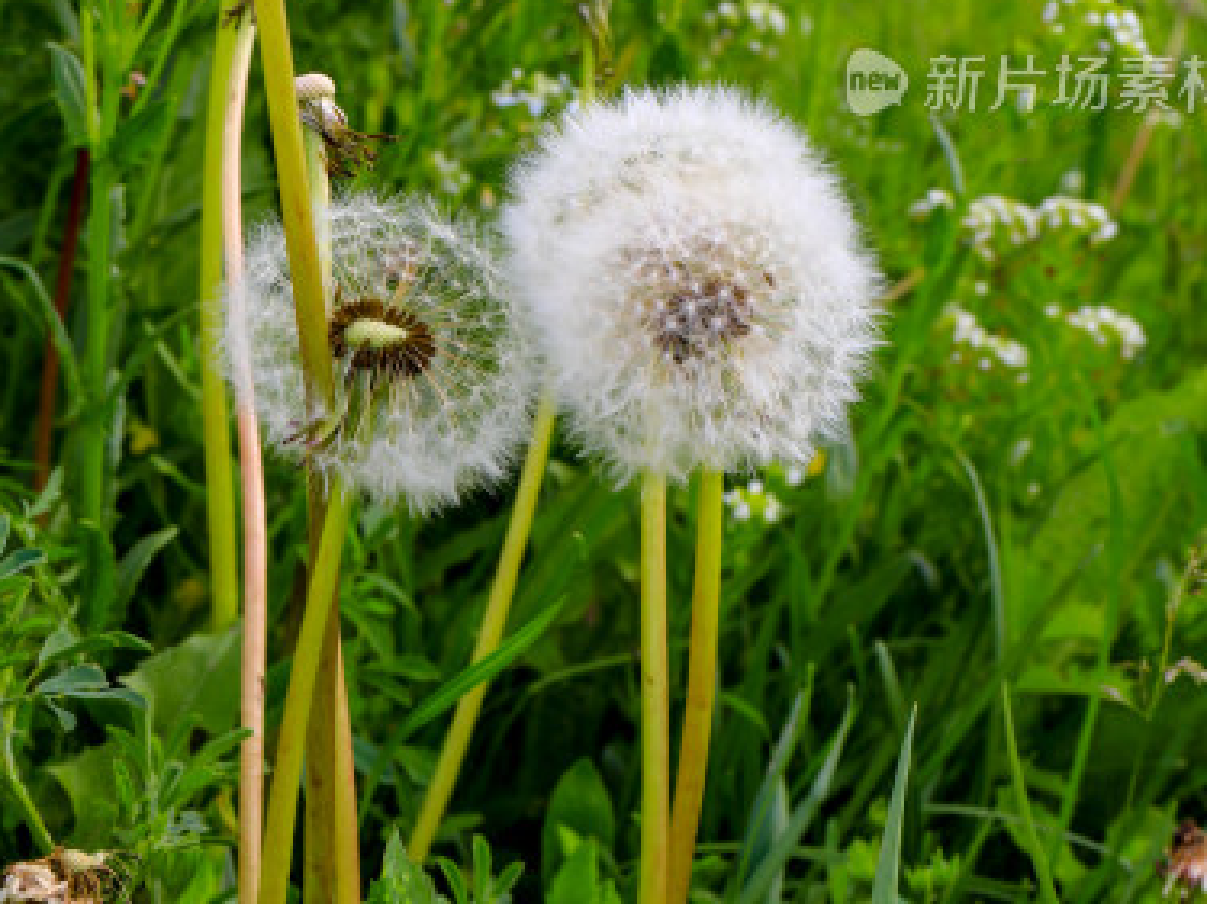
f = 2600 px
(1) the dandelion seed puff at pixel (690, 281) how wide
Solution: 0.051 metres
